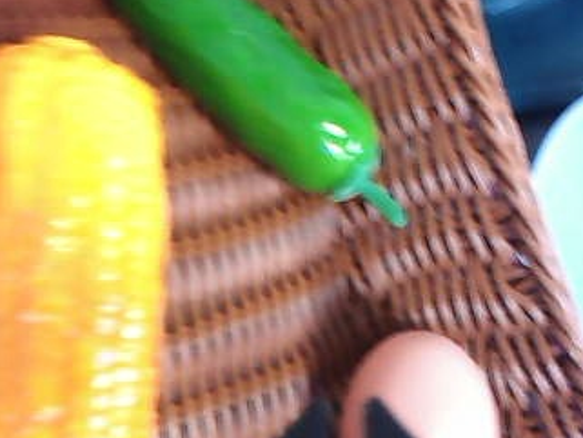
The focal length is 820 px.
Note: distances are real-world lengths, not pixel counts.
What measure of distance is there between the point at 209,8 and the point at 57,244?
0.290ft

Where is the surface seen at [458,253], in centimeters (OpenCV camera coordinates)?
(5.0, 1.0, 24.4)

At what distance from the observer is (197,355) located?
228 millimetres

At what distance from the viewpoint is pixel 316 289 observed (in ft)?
0.833

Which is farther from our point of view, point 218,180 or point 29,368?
point 218,180

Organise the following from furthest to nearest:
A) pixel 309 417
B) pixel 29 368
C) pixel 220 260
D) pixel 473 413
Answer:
1. pixel 220 260
2. pixel 473 413
3. pixel 29 368
4. pixel 309 417

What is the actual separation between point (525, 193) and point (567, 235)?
11.2 centimetres

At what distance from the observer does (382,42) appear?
253 millimetres

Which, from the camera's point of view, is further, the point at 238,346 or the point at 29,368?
the point at 238,346

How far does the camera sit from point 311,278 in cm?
25.4

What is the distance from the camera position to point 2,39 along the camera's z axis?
0.718 feet

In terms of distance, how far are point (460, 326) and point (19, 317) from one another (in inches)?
5.23

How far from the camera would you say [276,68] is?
0.226 m

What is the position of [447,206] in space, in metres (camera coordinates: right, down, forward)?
(0.047, -0.004, 0.245)

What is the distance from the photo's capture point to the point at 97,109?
17.7cm

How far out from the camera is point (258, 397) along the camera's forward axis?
9.21 inches

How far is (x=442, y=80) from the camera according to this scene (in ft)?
0.800

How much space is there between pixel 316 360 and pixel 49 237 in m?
0.105

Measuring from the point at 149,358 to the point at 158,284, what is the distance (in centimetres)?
1.7

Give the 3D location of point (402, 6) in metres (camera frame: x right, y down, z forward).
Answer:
(0.034, -0.065, 0.249)

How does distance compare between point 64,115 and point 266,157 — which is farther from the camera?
point 266,157

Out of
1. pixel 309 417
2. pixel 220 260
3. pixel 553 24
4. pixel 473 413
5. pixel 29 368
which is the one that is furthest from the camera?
pixel 553 24

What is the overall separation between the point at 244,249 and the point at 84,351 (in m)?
0.085
